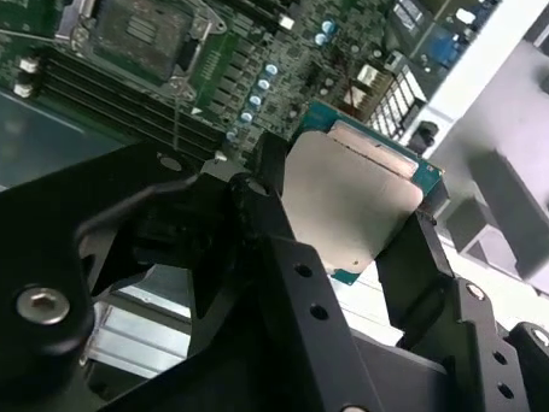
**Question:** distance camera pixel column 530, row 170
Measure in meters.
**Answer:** About 0.388 m.

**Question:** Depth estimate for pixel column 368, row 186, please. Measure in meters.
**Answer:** That's 0.142 m.

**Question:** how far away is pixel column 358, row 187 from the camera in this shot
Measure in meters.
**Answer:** Looks like 0.142 m.

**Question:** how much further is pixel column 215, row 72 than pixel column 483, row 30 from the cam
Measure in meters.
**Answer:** That's about 0.172 m.

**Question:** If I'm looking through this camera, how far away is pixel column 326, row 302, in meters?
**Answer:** I'd say 0.082 m.

